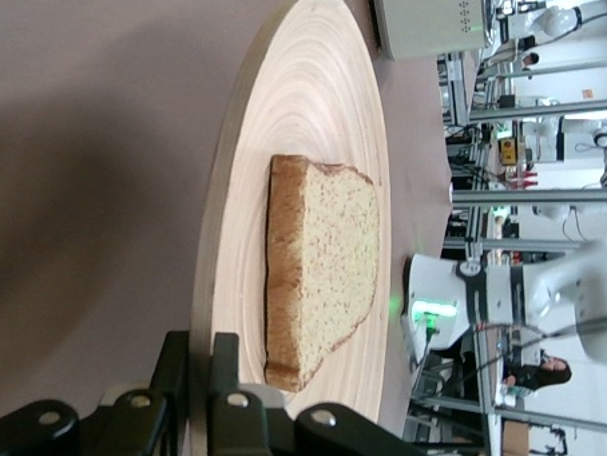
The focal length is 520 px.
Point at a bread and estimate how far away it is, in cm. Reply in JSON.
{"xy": [322, 206], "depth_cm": 24.5}
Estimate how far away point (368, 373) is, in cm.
32.0
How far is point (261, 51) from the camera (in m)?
0.19
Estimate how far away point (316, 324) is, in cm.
24.5
